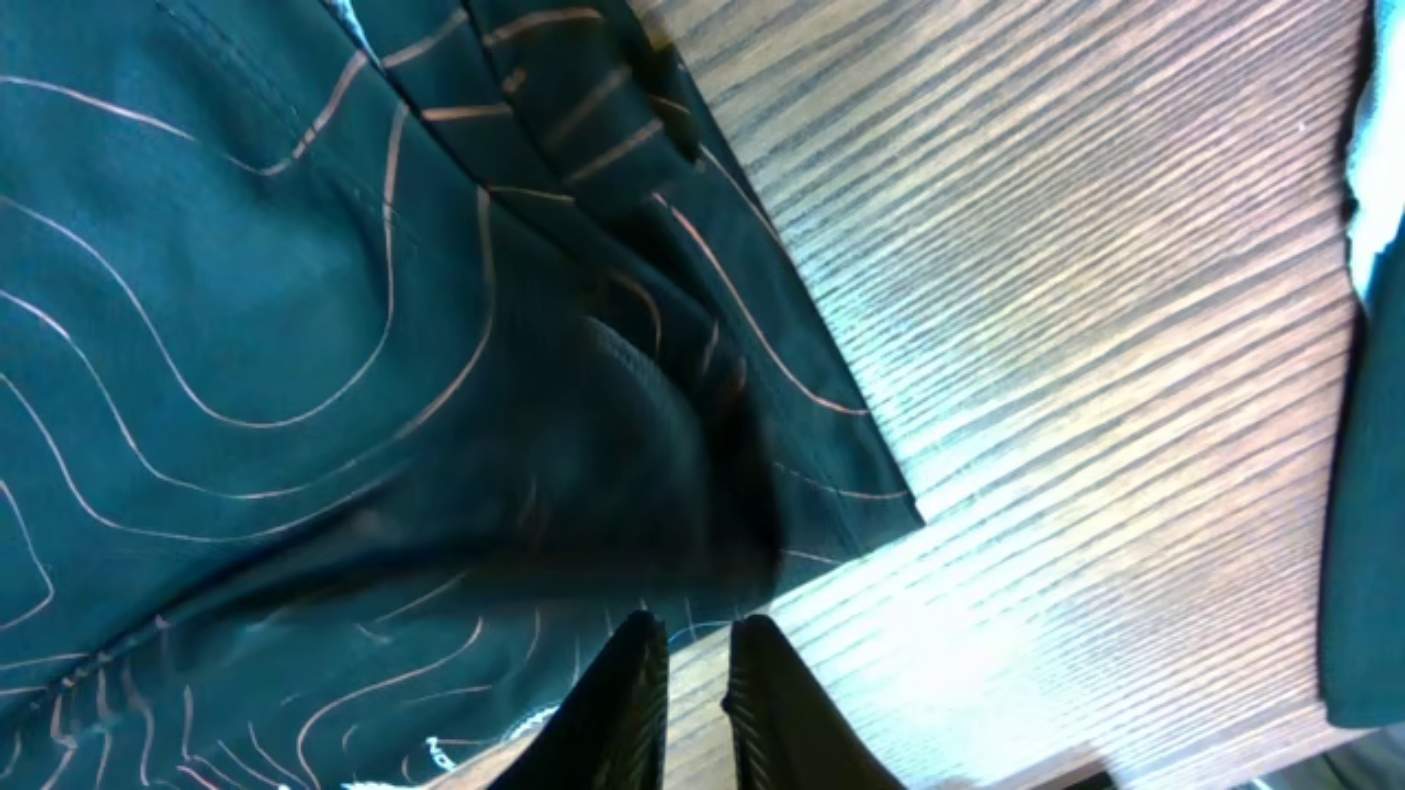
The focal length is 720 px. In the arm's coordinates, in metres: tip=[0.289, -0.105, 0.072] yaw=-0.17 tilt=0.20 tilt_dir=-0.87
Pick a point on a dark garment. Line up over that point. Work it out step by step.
Dark garment: pixel (431, 402)
Going straight down, the gripper lands at: (648, 380)
Offset right in the picture ≈ -0.046 m
Offset up in the picture ≈ -0.002 m
Picture right, in the arm's axes = (cos(yaw), sin(yaw)) = (cos(-0.17), sin(-0.17)) = (0.986, -0.169)
Picture up, in the arm's axes = (-sin(yaw), cos(yaw)) = (0.169, 0.986)
Move = offset right × picture right + offset up × picture up = -0.046 × (0.986, -0.169) + (-0.002) × (0.169, 0.986) = (-0.046, 0.006) m
New position = tip + move = (0.289, -0.105) + (-0.046, 0.006) = (0.243, -0.099) m
Distance to move = √((-0.046)² + 0.006²) = 0.046 m
Lined up to begin with (within 0.02 m)? 0.046 ≥ 0.02, so no
